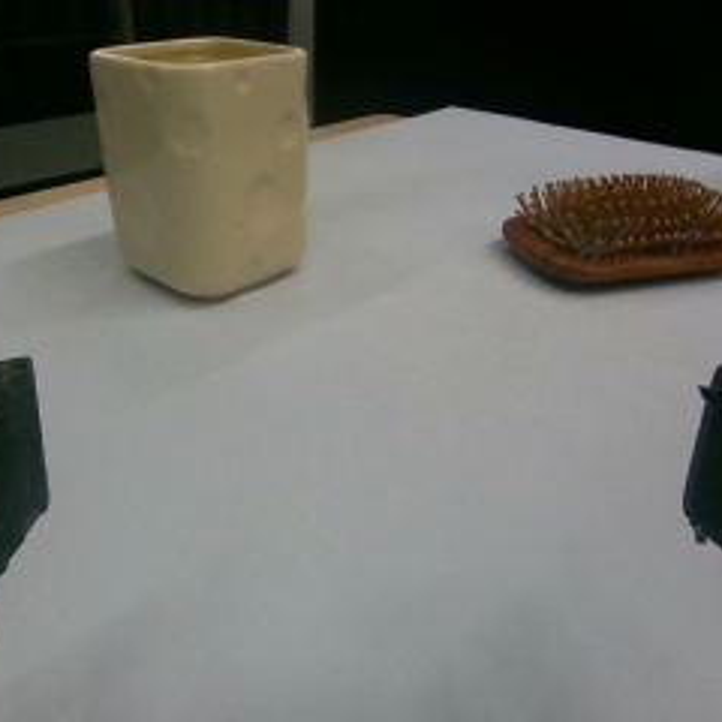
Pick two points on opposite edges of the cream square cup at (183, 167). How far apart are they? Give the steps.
Physical span: about 9.8 cm
Opposite edges: (107, 171), (306, 162)
Span in the image = sqrt((306 - 107)^2 + (171 - 162)^2) = 199 px
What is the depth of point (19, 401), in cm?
8.6
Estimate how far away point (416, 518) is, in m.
0.21
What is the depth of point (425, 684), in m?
0.16
